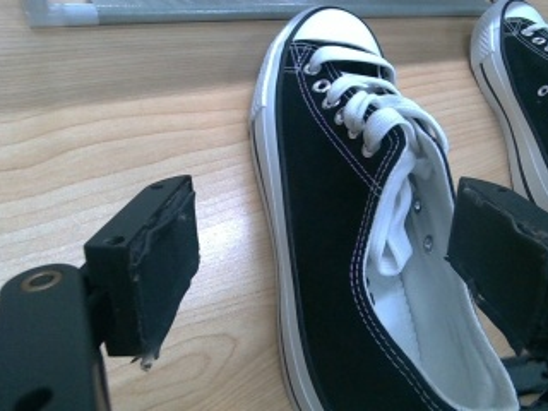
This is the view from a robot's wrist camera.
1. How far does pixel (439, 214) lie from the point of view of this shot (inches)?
6
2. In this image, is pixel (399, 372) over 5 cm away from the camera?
yes
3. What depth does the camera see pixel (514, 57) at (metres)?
0.29
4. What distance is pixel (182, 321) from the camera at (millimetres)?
165
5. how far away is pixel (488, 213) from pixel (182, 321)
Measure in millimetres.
131
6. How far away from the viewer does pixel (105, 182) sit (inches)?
7
